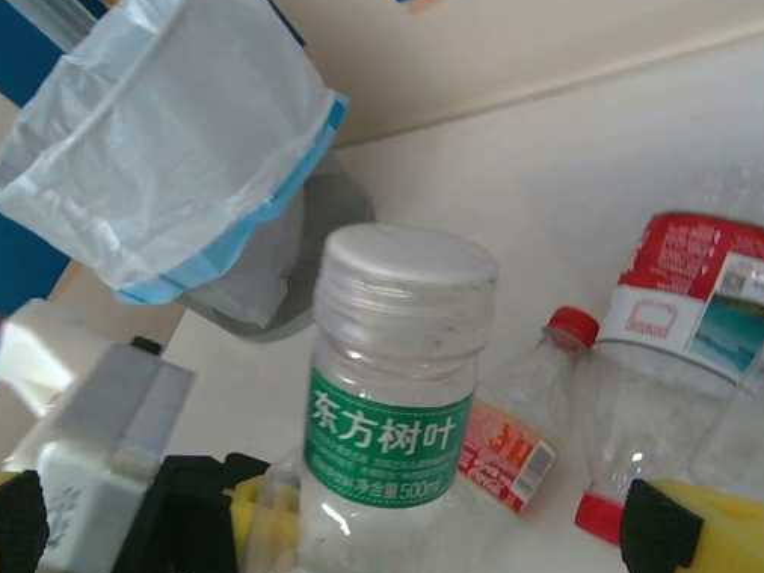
L/R offset to the red-labelled bottle near (698,285) from the tips? Answer in meters. -> right 0.199 m
Identify whether the small red-capped bottle near (524,436) is left or right of the gripper in the image. -> right
From the wrist camera view, is the green-labelled bottle near (396,428) on the gripper's left side? -> no
What forward advance puts the fingertips level with the small red-capped bottle near (524,436)? Answer in meters. -> about 0.192 m
